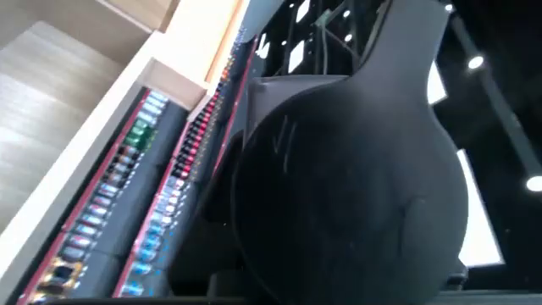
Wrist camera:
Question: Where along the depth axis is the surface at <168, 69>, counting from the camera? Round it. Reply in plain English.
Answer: It's 0.76 metres away.

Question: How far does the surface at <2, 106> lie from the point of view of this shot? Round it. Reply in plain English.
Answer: Close to 0.48 metres.

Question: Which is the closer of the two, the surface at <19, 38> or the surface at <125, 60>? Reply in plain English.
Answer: That's the surface at <19, 38>.

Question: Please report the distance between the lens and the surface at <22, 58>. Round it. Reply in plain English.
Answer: It's 0.54 metres away.

